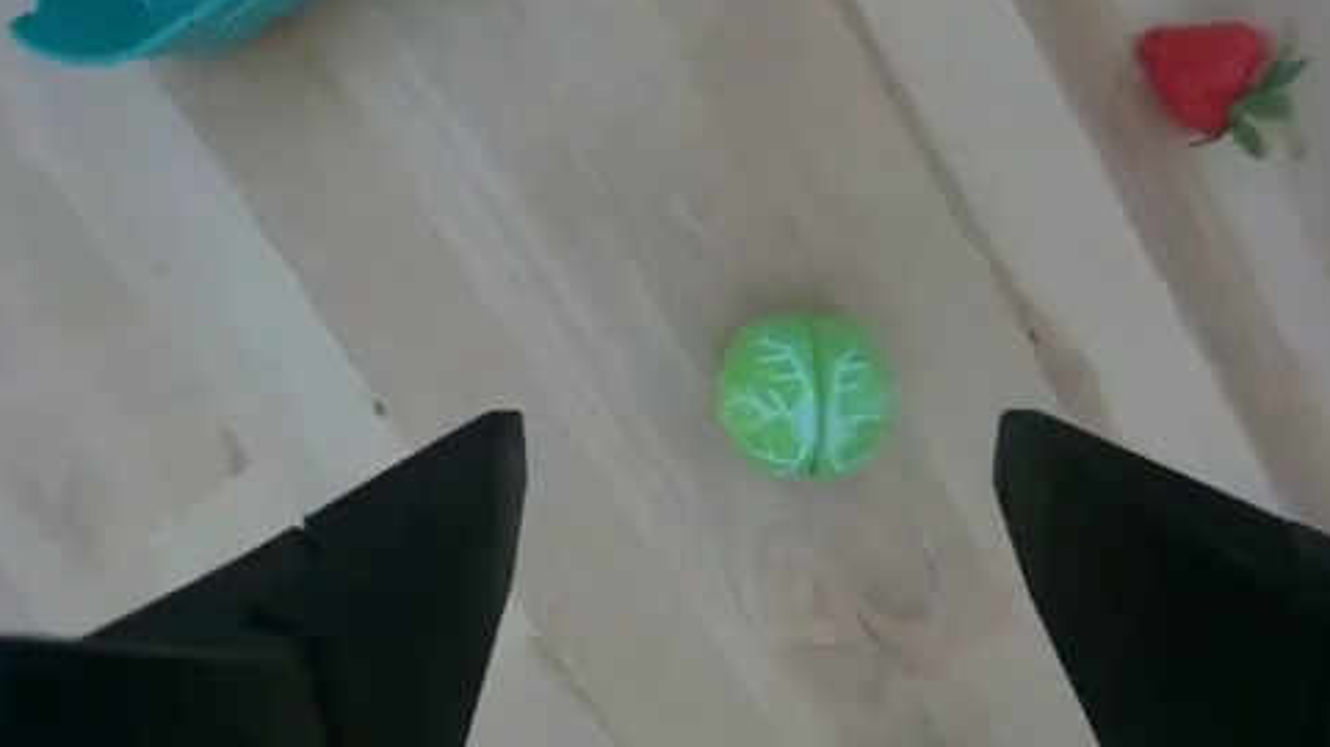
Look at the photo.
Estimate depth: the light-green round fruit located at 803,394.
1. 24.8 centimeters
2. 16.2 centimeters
1. 24.8 centimeters
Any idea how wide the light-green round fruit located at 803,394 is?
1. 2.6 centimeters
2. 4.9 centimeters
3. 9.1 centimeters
2. 4.9 centimeters
